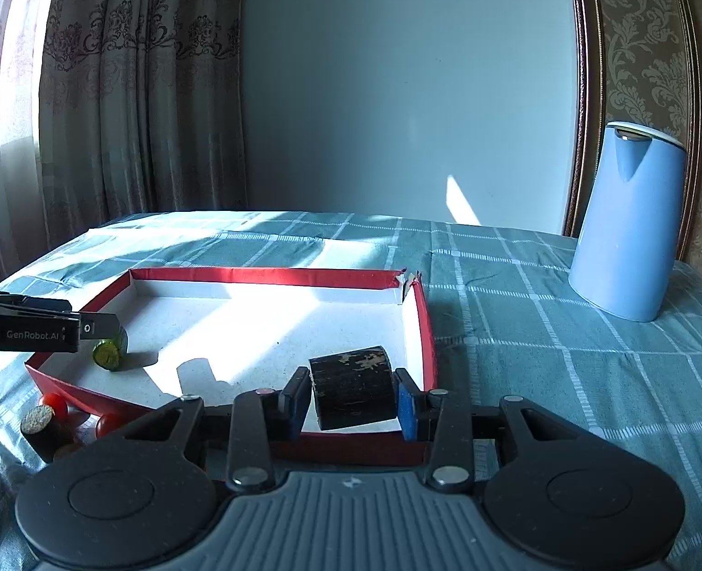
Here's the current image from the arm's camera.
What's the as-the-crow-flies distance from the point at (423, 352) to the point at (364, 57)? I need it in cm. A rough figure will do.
109 cm.
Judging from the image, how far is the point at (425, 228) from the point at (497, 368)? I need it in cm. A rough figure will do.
36 cm.
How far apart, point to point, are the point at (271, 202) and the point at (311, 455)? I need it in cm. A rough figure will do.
129 cm.
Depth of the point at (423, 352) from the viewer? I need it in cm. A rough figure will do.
23 cm.
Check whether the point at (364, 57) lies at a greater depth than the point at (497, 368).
Yes.
